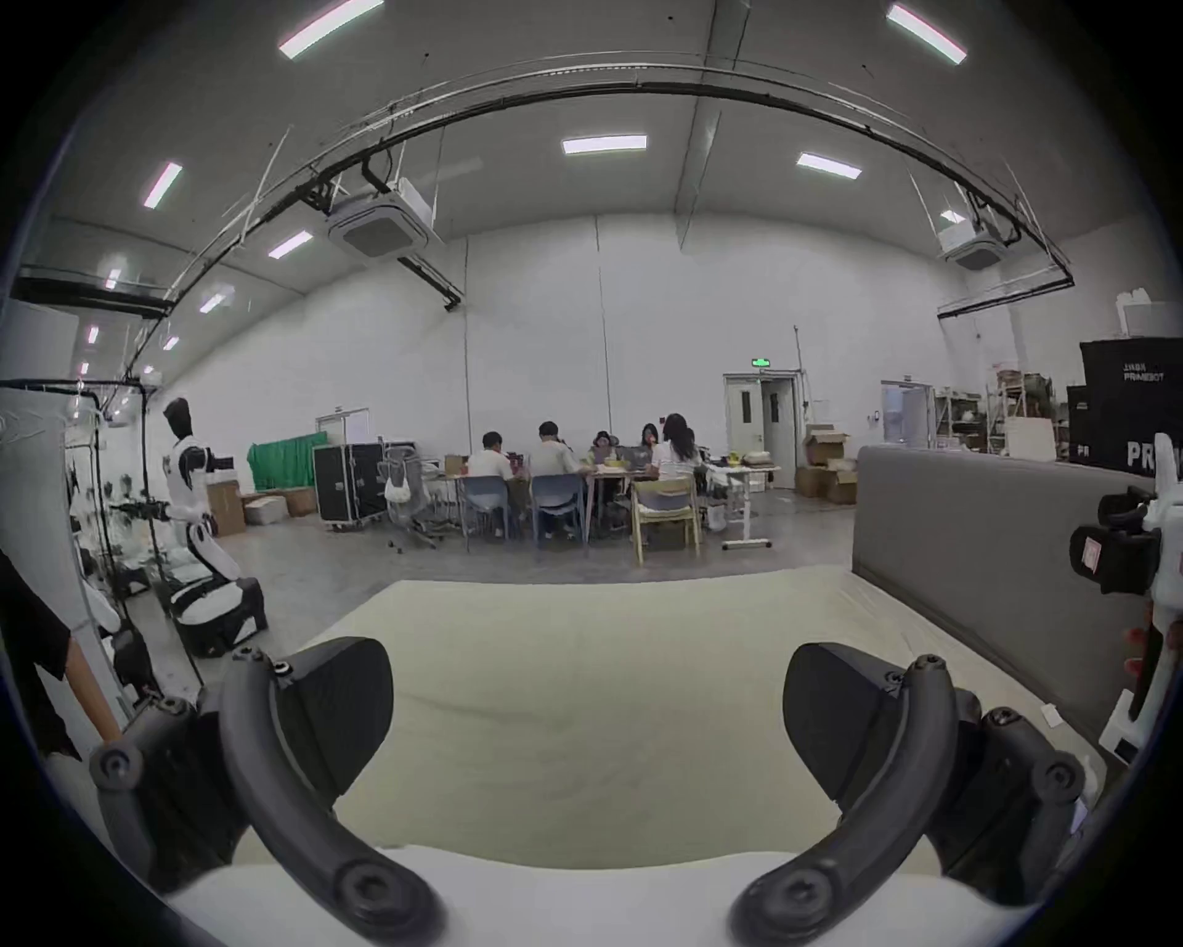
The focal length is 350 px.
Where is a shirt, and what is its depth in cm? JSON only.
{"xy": [552, 459], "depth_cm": 327.0}
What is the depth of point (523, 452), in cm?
617.5
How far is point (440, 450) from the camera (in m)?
6.290
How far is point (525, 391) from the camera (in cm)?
606.0
